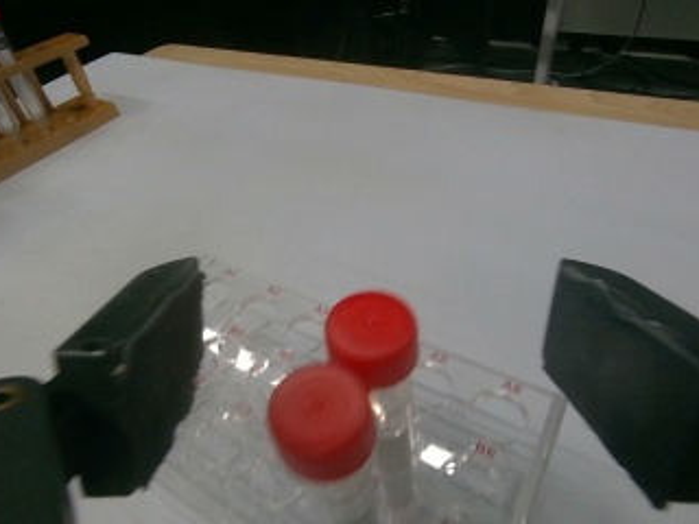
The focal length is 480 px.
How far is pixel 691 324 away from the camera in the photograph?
0.234 feet

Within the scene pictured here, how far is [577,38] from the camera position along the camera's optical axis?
1.935m

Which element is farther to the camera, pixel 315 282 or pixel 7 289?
pixel 7 289

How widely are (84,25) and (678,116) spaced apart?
145.2cm

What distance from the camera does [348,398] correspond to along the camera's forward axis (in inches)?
3.59

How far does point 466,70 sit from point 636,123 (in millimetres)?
1736

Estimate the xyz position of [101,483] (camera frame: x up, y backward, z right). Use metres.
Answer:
(-0.032, -0.066, -0.035)

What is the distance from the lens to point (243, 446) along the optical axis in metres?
0.151

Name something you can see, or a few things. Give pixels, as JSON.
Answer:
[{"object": "clear plastic rack", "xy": [510, 437]}]

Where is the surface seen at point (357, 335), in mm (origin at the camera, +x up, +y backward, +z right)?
(-16, -103, 2)

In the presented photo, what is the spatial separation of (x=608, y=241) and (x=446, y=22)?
1951mm

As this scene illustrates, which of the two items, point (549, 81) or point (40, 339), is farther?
point (549, 81)

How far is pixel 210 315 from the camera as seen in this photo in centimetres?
19.0

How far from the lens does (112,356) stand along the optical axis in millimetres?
60

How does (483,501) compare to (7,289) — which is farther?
(7,289)

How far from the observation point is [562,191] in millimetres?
342

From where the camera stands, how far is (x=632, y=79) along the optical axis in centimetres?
176.8

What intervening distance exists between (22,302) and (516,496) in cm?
31.8
